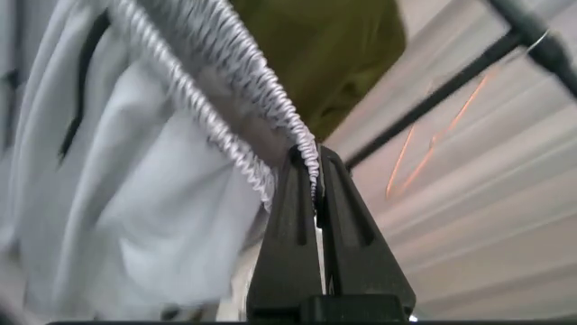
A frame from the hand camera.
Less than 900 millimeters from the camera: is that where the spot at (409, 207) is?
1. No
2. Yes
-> 1
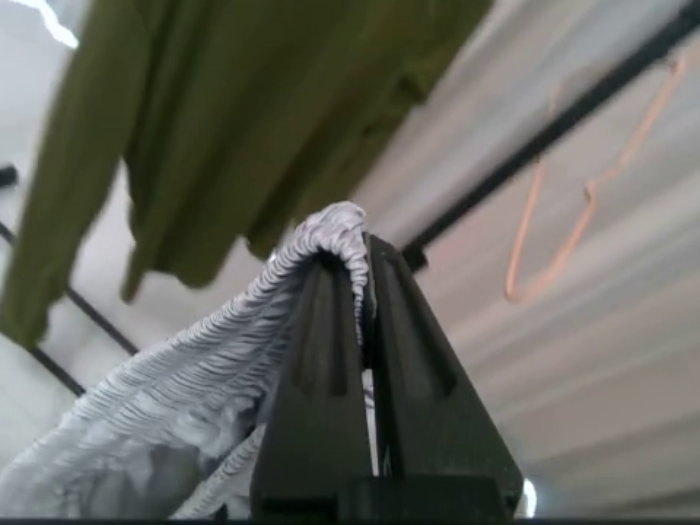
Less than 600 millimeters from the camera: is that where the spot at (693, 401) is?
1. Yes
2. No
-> 2
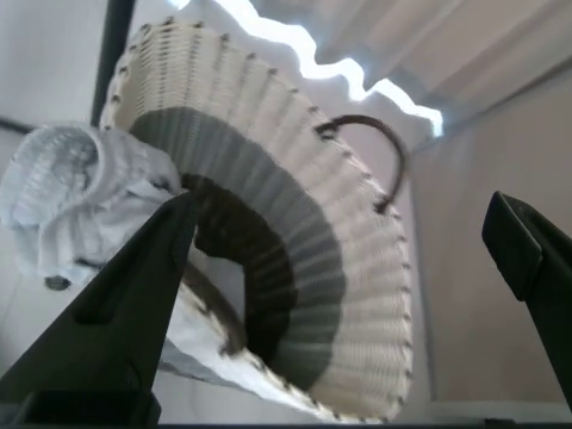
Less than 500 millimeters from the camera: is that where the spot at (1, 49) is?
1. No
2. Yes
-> 1
